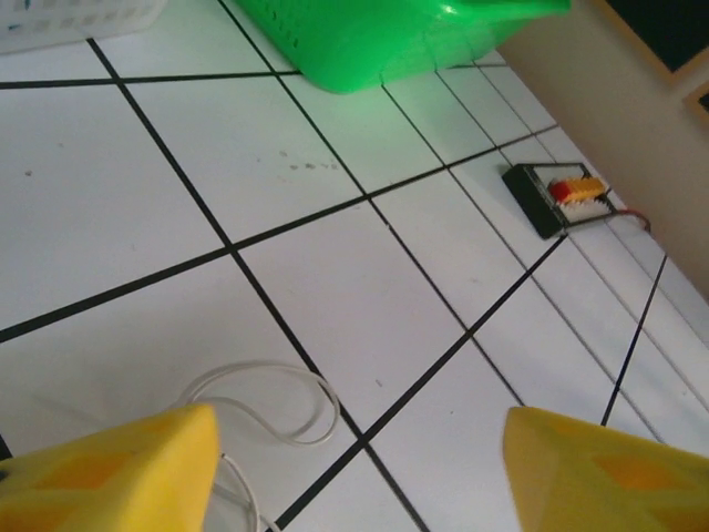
Which is more close to camera, pixel x=284, y=191 or pixel x=320, y=419?
=> pixel x=320, y=419
Which is more close to camera, pixel x=365, y=99 or pixel x=664, y=94?
=> pixel x=365, y=99
Which is more close to camera, pixel x=460, y=102 or pixel x=635, y=473?
=> pixel x=635, y=473
Guess how far pixel x=532, y=275 is from the lens. A rough figure will do.
=> 32 cm
